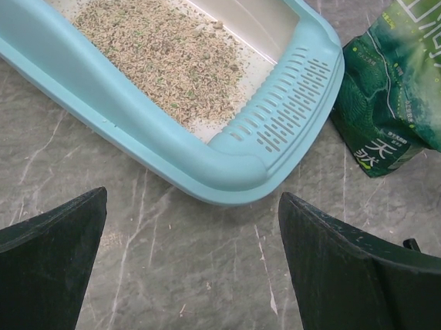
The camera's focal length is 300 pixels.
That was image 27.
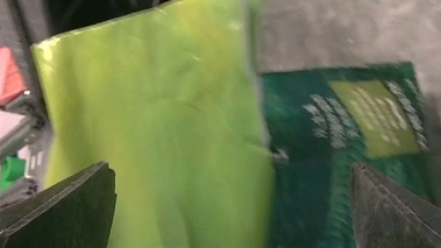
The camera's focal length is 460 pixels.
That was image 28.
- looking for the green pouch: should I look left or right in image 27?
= right
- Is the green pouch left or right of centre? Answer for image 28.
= left
